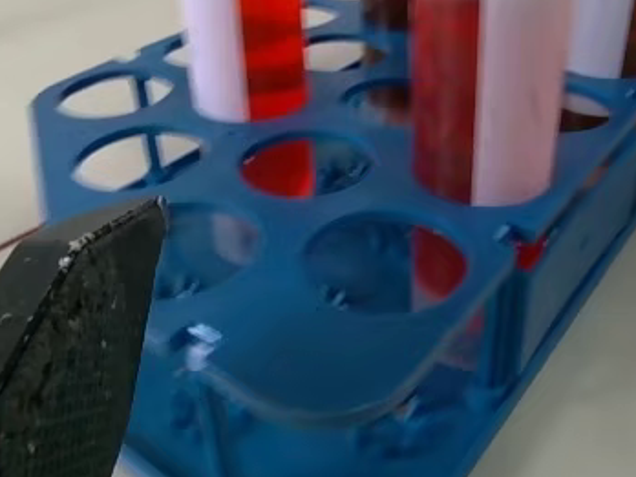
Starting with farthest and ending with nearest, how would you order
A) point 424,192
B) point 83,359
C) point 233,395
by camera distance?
point 424,192 > point 233,395 > point 83,359

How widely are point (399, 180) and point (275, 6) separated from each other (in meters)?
0.05

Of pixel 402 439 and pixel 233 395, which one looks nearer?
pixel 233 395

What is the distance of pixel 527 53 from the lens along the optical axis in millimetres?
120

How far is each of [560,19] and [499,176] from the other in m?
0.03

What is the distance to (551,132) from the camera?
5.26 inches

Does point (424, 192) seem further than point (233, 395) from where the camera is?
Yes

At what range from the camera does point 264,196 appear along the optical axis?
14.4cm

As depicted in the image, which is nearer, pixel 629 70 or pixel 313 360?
pixel 313 360

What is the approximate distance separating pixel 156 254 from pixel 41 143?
86 mm

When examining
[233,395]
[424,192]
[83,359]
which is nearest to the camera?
[83,359]

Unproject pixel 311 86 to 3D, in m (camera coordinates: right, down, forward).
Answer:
(-0.002, -0.040, 0.185)

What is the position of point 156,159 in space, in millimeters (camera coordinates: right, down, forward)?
(-41, -20, 182)

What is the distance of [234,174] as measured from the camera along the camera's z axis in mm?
152

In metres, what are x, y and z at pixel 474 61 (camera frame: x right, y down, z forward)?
(0.027, -0.031, 0.122)

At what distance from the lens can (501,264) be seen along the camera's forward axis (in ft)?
0.41

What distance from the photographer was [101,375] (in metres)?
0.08

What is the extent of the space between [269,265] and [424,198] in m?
0.04

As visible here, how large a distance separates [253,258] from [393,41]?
10.9cm

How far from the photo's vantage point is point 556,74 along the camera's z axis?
126 millimetres

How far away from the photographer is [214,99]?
169mm

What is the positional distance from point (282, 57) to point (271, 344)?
8.1cm

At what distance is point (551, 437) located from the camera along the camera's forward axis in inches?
5.88
